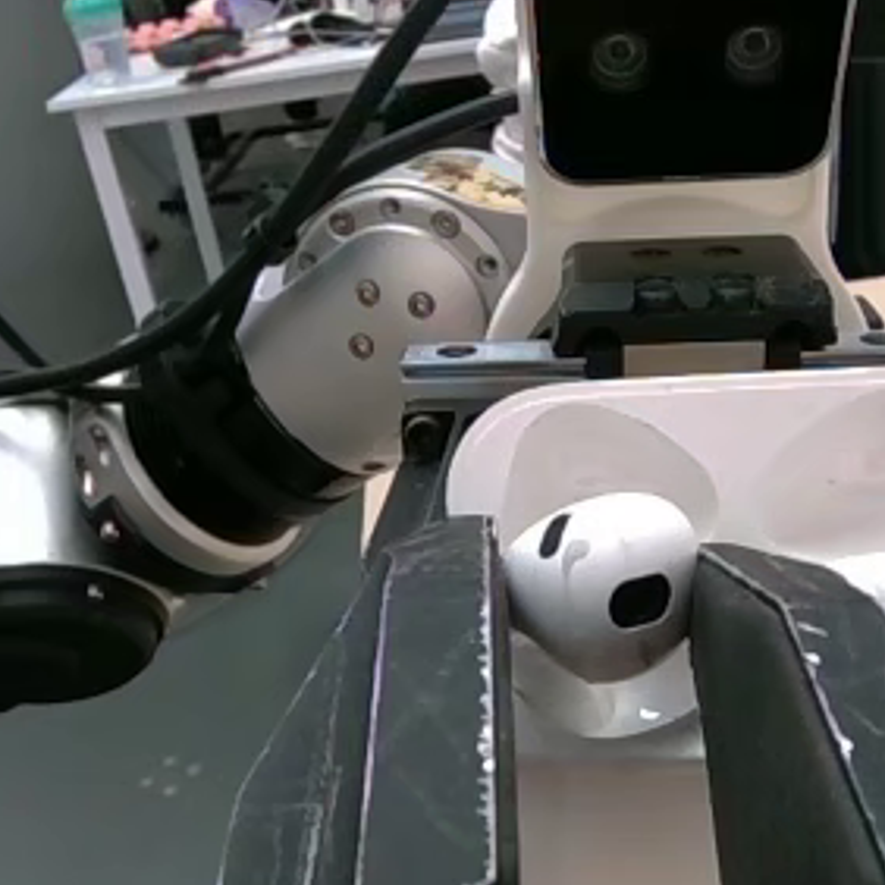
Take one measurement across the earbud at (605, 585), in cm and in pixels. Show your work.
Actual size: about 1.5 cm
Endpoints: (592, 499), (621, 679)
Apparent size = sqrt((621 - 592)^2 + (679 - 499)^2) = 182 px
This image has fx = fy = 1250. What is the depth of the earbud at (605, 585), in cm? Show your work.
Depth = focal length * actual size / apparent size = 1250 * 1.5 / 182 = 10.3 cm
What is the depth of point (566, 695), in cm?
10.6
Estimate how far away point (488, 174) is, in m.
0.252
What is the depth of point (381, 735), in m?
0.068
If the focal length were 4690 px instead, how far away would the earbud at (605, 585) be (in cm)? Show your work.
Depth = focal length * actual size / apparent size = 4690 * 1.5 / 182 = 38.7 cm
